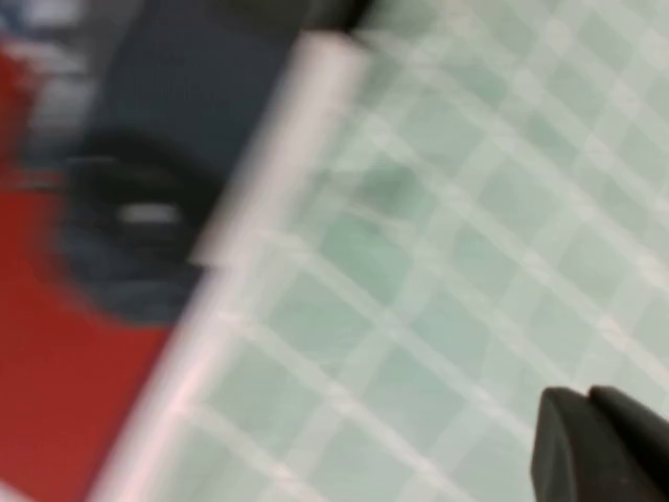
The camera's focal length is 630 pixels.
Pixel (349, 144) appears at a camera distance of 293mm.
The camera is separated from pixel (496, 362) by 296mm.
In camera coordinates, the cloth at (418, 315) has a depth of 287mm.
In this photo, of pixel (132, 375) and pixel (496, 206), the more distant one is pixel (496, 206).
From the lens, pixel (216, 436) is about 251mm away.
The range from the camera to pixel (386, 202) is 294mm.
